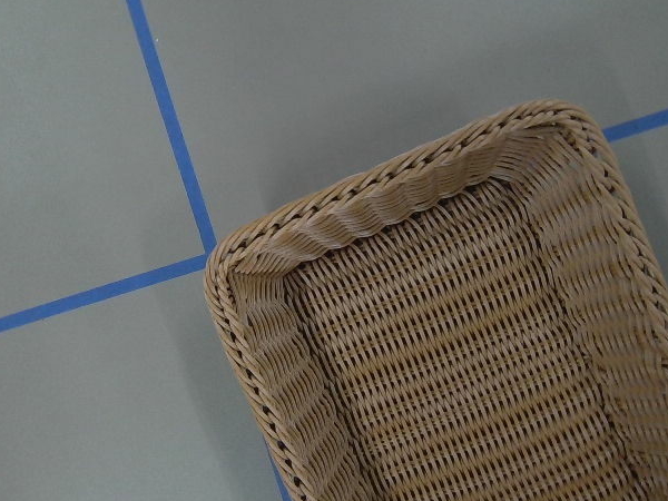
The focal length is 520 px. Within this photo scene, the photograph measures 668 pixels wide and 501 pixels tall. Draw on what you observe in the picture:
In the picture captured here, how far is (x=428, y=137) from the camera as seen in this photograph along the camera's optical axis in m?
0.362

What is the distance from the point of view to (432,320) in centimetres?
34.8

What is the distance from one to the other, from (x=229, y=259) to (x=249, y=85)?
0.139 meters

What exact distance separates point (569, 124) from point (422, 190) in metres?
0.089

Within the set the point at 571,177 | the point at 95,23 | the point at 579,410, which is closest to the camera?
the point at 571,177

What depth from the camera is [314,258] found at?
351 millimetres

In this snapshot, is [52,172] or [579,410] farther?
[52,172]

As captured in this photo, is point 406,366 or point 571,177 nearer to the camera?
point 571,177

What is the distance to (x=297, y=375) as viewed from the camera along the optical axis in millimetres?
333

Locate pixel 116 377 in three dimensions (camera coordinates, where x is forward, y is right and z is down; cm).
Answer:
(37.0, -15.7, 9.2)

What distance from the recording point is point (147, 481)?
370 mm

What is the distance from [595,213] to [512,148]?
2.38 inches

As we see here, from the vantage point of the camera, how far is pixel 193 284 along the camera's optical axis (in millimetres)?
368

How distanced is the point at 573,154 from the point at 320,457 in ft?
0.774

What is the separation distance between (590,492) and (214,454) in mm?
258

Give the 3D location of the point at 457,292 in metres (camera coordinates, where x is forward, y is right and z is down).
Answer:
(0.347, 0.082, 0.028)

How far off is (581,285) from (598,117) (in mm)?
121

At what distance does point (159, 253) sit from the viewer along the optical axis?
1.208 feet

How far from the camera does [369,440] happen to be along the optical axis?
0.351 m

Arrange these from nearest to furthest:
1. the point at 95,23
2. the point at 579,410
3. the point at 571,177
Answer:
the point at 571,177
the point at 579,410
the point at 95,23

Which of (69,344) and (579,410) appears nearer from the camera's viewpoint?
(579,410)

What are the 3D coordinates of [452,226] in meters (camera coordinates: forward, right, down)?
(0.348, 0.079, -0.016)

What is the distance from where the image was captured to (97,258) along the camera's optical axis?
369 millimetres
